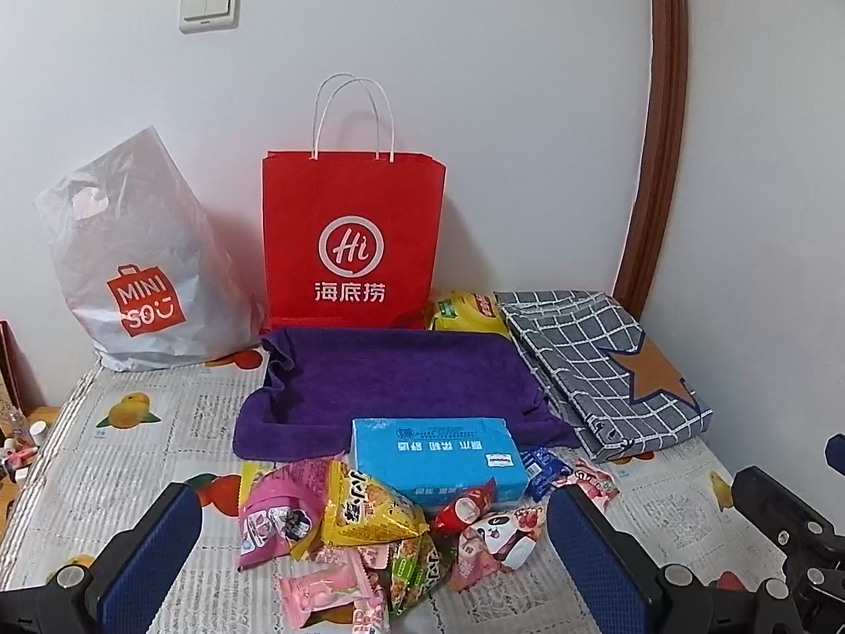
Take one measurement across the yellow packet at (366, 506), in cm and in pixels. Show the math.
Physical span ≈ 7.5 cm
Edge pixels: (327, 502), (422, 513)
Span in the image = √((422 - 327)² + (513 - 502)²) = 96 px
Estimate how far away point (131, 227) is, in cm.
38.8
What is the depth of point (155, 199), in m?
0.39
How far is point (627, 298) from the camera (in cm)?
74.1
